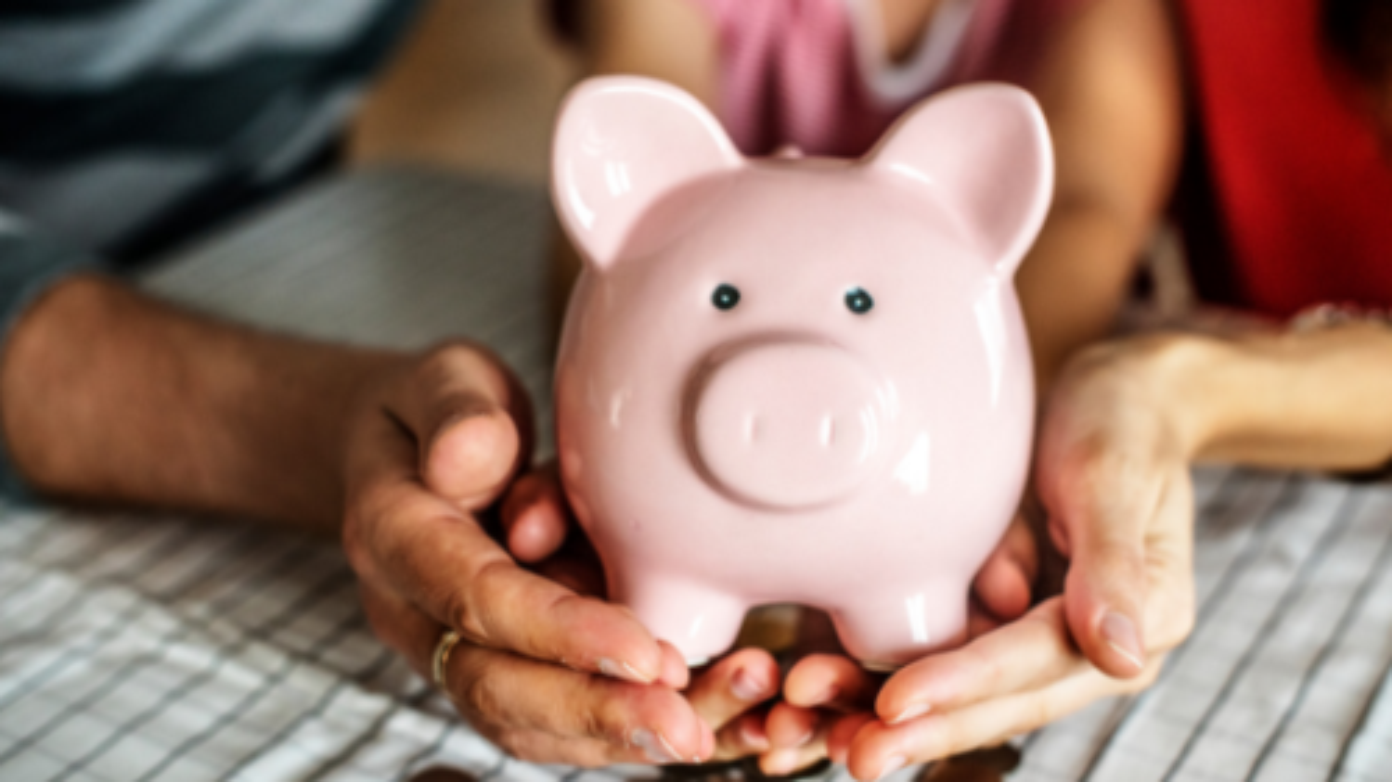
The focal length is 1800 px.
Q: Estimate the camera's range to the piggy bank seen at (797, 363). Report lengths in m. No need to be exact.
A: 0.38
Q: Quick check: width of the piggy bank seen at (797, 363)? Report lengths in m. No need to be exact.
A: 0.11
